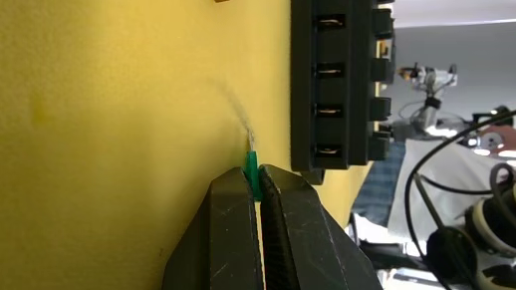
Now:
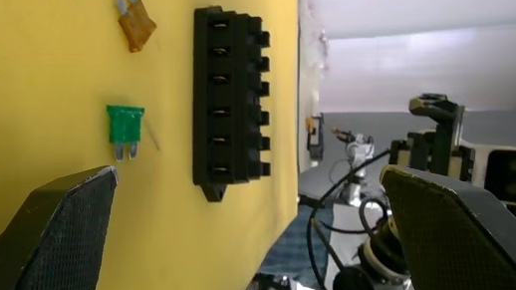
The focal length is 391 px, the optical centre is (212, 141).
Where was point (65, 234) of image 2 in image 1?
on the gripper
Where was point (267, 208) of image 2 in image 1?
hidden
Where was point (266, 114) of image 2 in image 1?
[388, 67]
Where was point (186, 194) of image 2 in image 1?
hidden
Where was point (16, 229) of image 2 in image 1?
on the gripper
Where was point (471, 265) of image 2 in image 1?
on the gripper
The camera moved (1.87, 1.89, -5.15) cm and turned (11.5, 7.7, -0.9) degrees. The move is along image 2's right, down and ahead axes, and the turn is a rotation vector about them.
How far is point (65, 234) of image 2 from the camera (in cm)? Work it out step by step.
Same point in image 1: it moves with the camera, so can't triangulate
Depth ≈ 7.0 cm
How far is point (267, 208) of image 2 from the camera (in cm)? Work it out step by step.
Same point in image 1: hidden, so can't triangulate
Depth ≈ 38.0 cm
